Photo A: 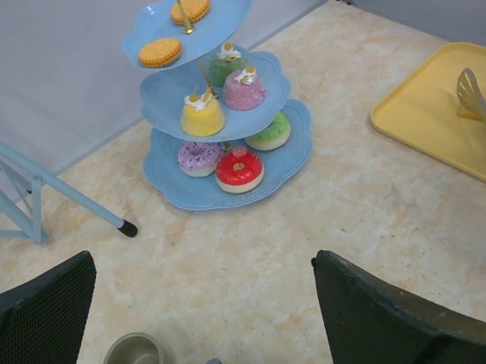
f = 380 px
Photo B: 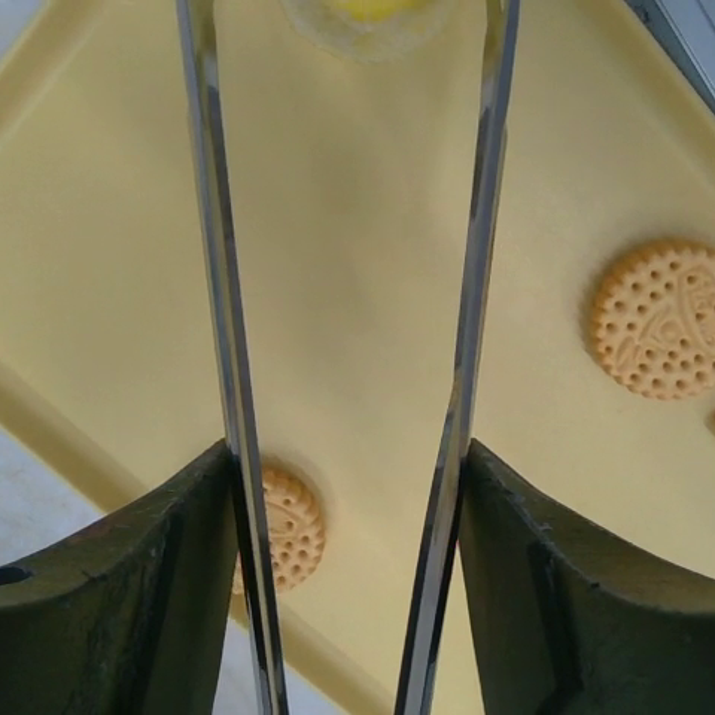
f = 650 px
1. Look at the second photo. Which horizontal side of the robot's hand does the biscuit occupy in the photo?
right
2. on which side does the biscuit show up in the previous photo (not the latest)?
left
